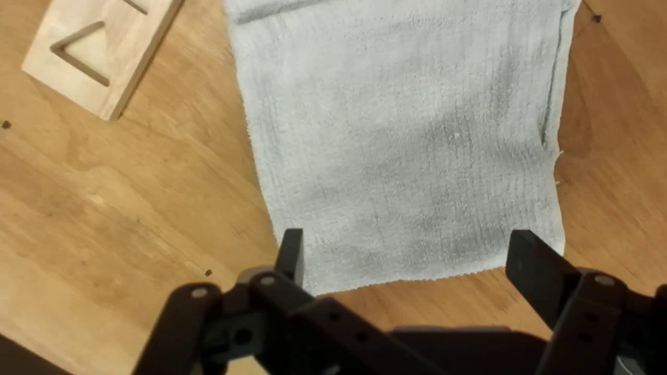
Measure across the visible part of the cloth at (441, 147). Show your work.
Physical span ≈ 21.3 cm
Endpoints: (252, 147), (558, 147)
Apparent span = 558 − 252 = 306 px
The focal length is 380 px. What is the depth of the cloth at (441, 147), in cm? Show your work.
Depth = focal length × physical span / apparent span = 380 × 21.3 / 306 = 26.5 cm
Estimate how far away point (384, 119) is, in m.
0.258
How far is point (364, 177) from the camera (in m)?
0.272
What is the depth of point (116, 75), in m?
0.226
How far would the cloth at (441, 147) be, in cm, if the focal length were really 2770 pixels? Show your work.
Depth = focal length × physical span / apparent span = 2770 × 21.3 / 306 = 192.8 cm
